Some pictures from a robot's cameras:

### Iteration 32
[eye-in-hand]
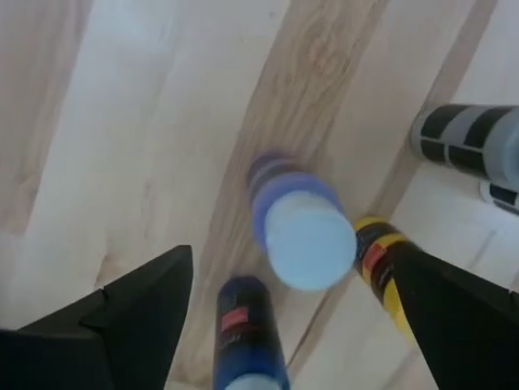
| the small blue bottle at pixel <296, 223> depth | 0.10 m |
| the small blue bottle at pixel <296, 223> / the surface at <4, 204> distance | 0.17 m |
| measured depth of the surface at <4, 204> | 0.19 m |
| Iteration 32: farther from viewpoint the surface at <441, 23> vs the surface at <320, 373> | the surface at <320, 373> |

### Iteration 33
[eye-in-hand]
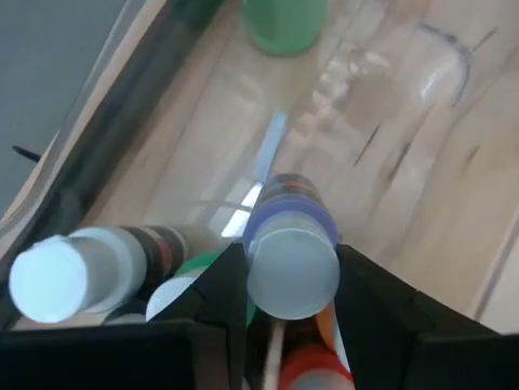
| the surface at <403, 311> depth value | 0.07 m |

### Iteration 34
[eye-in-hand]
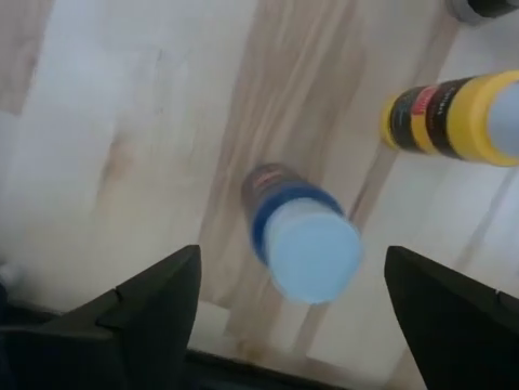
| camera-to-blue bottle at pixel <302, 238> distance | 0.09 m |

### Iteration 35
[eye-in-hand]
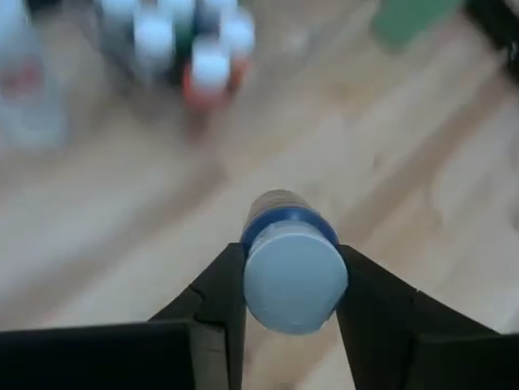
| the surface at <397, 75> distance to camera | 0.44 m |
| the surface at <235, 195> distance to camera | 0.33 m |
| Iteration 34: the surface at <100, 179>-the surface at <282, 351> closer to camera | the surface at <100, 179> |
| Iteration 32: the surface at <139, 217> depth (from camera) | 0.20 m |
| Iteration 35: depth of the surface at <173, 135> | 0.33 m |
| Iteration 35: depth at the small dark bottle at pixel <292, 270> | 0.09 m |
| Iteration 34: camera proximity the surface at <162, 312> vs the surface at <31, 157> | the surface at <162, 312> |
